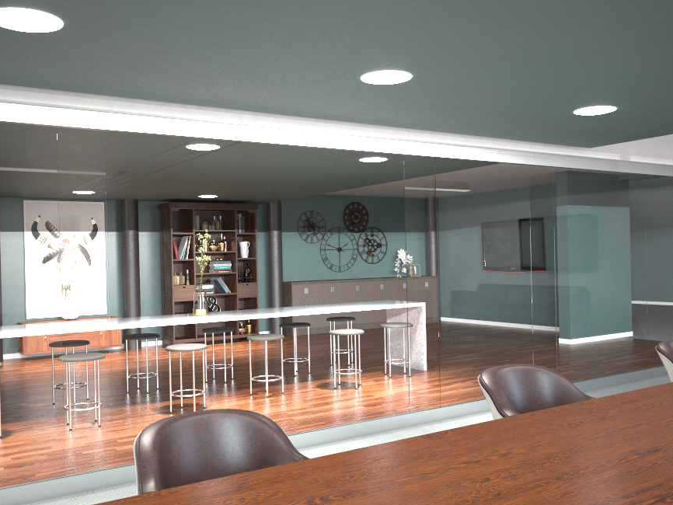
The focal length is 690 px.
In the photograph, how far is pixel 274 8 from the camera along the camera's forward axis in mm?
2366

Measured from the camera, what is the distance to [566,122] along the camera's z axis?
454 cm

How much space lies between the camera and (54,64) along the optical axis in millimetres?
2982

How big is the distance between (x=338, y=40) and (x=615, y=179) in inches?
163

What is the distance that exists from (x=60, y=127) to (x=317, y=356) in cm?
523

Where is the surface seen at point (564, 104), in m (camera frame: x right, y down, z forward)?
(1.32, -0.86, 3.99)

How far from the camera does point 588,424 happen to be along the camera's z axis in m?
1.86

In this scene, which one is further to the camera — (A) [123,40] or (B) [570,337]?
(B) [570,337]

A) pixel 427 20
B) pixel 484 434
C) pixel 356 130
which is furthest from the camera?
pixel 356 130

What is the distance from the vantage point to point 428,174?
4.90m

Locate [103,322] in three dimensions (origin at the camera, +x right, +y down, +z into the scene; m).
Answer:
(-1.23, 0.37, 3.64)

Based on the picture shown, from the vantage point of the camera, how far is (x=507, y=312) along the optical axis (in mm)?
5298

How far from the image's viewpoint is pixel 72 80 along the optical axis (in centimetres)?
324

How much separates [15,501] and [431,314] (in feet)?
9.25

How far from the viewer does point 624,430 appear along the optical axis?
1.79 meters

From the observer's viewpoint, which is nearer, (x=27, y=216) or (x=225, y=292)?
(x=27, y=216)

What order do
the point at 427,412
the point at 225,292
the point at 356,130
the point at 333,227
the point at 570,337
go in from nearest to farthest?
1. the point at 356,130
2. the point at 427,412
3. the point at 570,337
4. the point at 225,292
5. the point at 333,227

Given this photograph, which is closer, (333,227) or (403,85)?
(403,85)

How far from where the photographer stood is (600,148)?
229 inches

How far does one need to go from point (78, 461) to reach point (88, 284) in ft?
3.00

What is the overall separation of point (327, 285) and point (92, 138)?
739cm

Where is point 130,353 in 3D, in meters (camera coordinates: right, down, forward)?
(-2.68, 1.31, 8.97)

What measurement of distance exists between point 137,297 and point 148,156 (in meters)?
4.19
